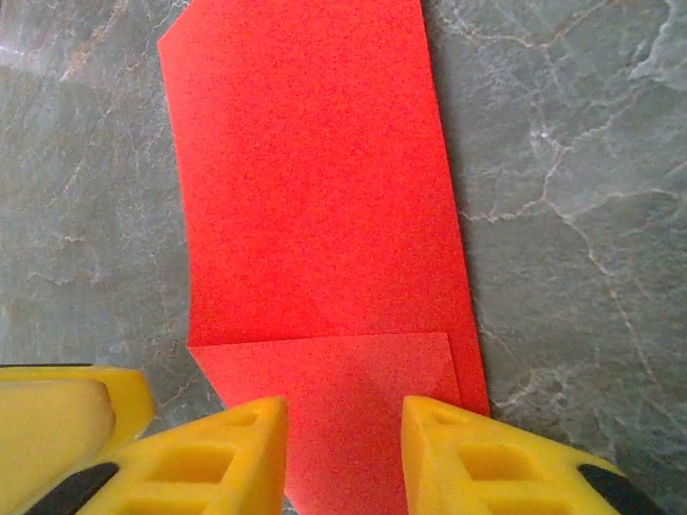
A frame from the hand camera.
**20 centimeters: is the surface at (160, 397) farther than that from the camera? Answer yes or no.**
No.

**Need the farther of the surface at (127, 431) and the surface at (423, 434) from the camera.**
The surface at (127, 431).

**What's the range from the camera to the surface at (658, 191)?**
6.7 centimeters.

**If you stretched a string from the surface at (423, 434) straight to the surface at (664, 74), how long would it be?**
6.8 centimeters.

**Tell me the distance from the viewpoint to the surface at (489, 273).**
8.4 centimeters.

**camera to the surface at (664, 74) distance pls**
6.6 centimeters.

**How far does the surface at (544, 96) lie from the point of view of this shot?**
7.6 centimeters.

